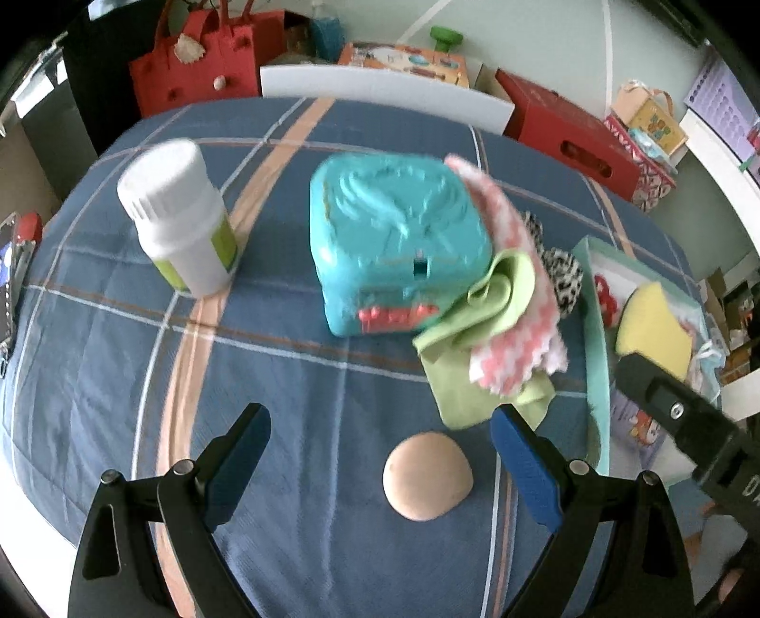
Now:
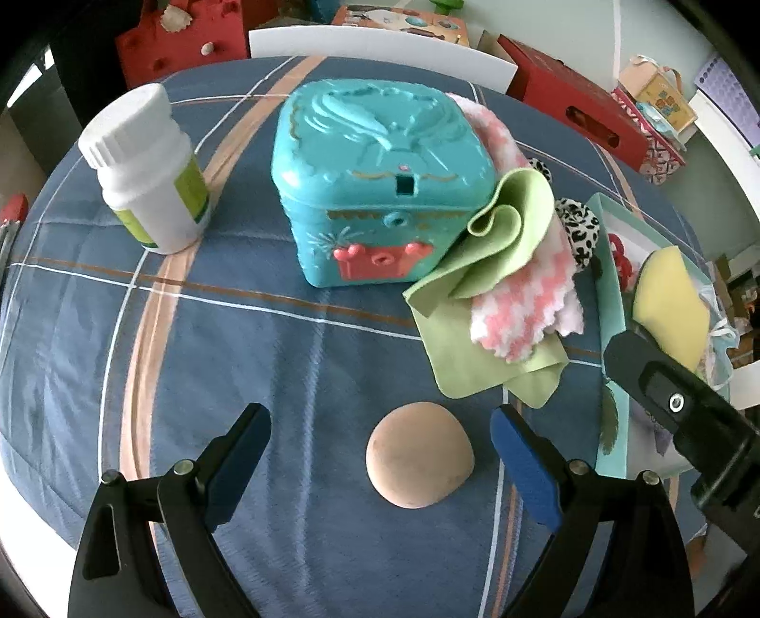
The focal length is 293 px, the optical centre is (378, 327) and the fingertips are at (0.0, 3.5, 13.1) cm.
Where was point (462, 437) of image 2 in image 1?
[463, 461]
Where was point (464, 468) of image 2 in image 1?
[465, 486]
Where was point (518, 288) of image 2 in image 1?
[510, 335]
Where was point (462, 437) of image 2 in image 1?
[462, 461]
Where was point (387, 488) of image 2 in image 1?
[400, 504]
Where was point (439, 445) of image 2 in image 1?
[444, 468]
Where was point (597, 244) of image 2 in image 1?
[581, 291]
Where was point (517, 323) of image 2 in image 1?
[509, 365]
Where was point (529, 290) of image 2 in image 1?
[519, 336]
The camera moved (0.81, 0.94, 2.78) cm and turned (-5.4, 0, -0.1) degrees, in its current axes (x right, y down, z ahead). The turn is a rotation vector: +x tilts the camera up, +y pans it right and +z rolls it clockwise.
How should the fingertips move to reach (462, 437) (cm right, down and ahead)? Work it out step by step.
In image 1: (463, 461)
Lens distortion: too large to triangulate
Depth by eye ≈ 12.5 cm
Right of the camera ≈ 3.9 cm
Down from the camera ≈ 5.1 cm
Offset = (right, down, depth) - fingertips = (3.9, 5.1, 12.5) - (0.0, 3.5, 13.1) = (3.9, 1.6, -0.6) cm
Between the fingers? maybe
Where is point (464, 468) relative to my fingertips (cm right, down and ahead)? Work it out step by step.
In image 1: (465, 486)
Lens distortion: too large to triangulate
Depth by eye ≈ 11.9 cm
Right of the camera ≈ 4.0 cm
Down from the camera ≈ 6.5 cm
Offset = (right, down, depth) - fingertips = (4.0, 6.5, 11.9) - (0.0, 3.5, 13.1) = (4.0, 3.0, -1.2) cm
Between the fingers? no
